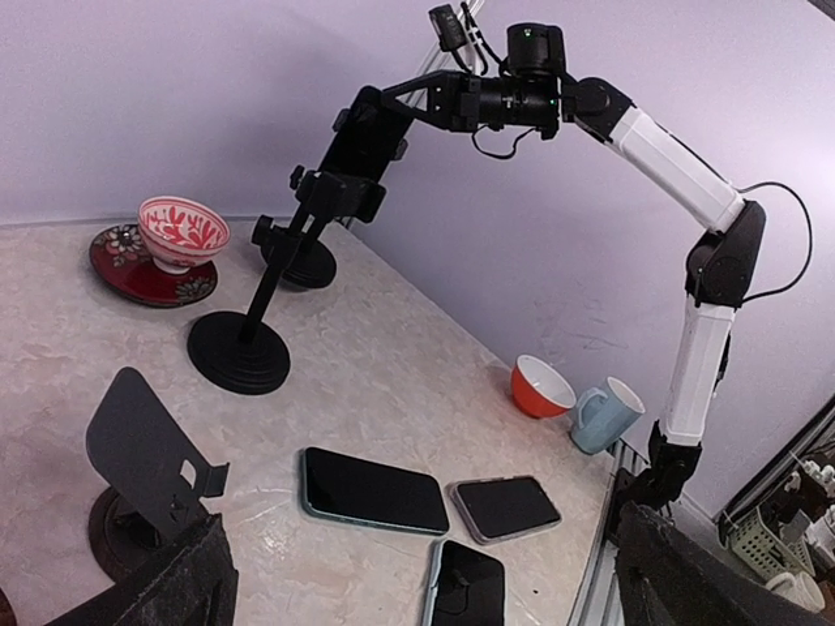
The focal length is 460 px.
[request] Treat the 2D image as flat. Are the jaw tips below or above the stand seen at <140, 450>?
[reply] below
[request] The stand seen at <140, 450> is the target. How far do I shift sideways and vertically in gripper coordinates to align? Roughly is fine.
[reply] left by 14 centimetres; down by 6 centimetres
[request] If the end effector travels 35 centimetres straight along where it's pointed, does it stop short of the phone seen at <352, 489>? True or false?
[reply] false
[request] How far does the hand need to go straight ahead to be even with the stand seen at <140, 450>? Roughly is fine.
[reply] around 9 centimetres
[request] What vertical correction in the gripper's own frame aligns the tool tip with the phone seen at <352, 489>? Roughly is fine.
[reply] down by 22 centimetres
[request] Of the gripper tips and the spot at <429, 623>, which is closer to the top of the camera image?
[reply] the gripper tips
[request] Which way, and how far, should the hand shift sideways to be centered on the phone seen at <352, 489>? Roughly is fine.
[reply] left by 6 centimetres
